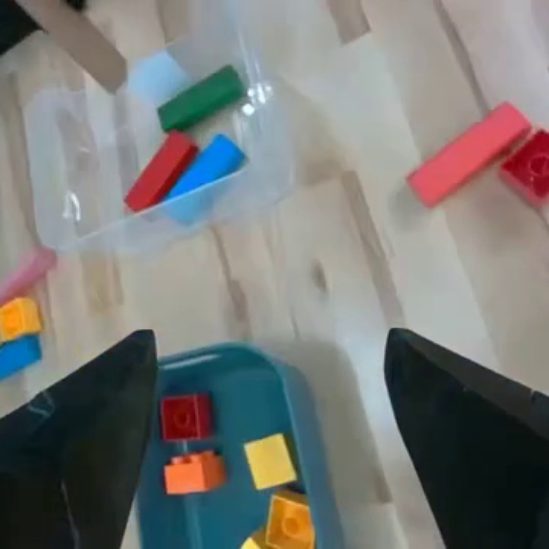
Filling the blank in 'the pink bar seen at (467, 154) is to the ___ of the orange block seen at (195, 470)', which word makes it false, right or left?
left

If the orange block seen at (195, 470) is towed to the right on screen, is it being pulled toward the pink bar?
yes

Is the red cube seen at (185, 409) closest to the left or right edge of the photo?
left

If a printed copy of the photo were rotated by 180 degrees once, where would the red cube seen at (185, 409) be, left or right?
right

